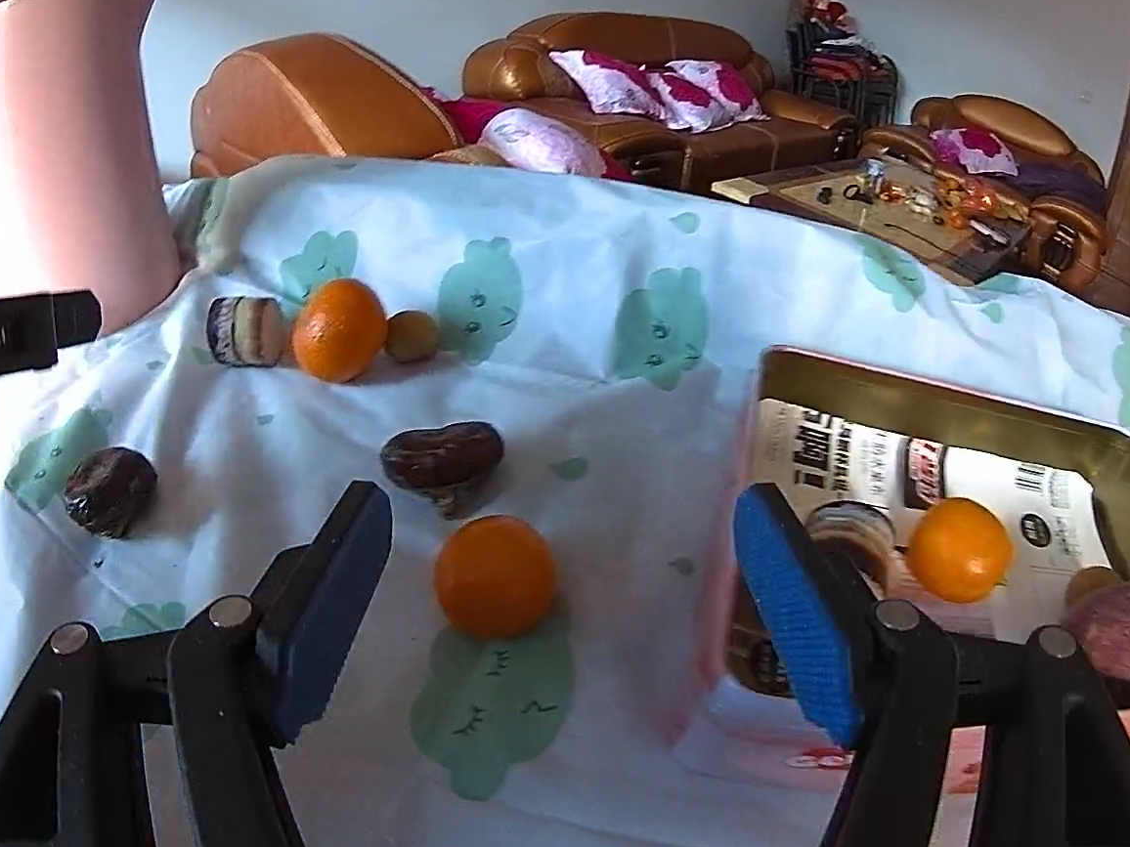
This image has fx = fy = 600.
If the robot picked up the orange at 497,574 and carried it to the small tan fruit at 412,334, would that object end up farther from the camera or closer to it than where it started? Farther
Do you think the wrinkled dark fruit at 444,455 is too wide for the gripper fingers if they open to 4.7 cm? No
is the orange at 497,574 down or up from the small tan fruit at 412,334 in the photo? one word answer Down
